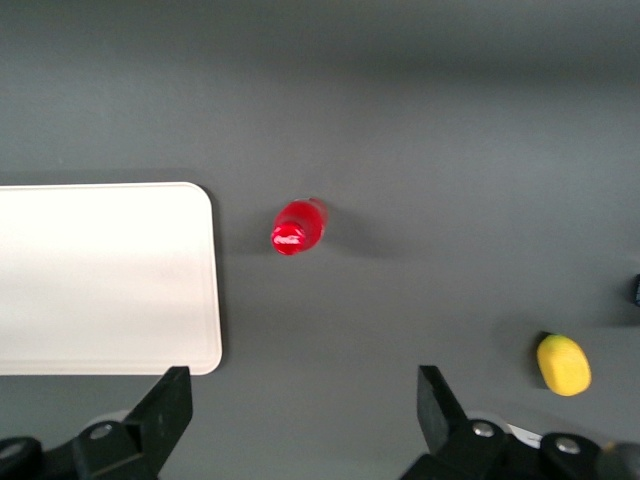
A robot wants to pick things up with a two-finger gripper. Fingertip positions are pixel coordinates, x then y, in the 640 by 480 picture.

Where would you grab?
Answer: [[265, 232], [322, 230]]

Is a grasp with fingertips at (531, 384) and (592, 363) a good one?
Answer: Yes

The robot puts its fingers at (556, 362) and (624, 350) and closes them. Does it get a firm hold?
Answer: No

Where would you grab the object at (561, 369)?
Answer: [[527, 375], [593, 361]]

